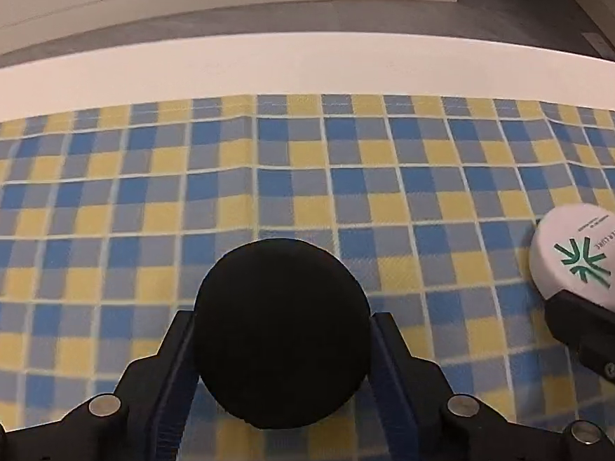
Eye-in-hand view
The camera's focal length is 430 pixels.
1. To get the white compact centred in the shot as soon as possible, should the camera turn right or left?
right
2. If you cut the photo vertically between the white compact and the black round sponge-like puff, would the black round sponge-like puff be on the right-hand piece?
no
